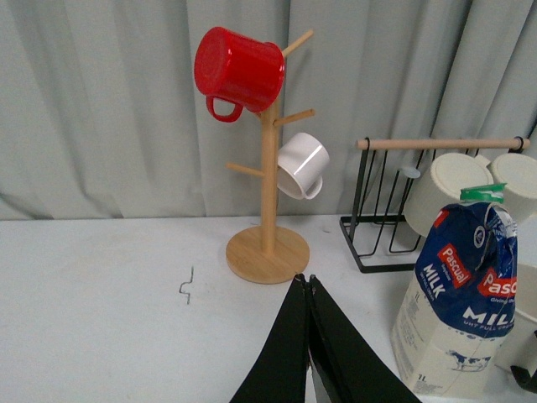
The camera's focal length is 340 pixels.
Which wording, closer to or farther from, turns 'the wooden mug tree is ___ the lens than the red mug' into a correct statement?
farther from
If a portrait-mode effect kept the foreground crisp and blurred the background, which of the wooden mug tree or the red mug would end up blurrier?
the wooden mug tree
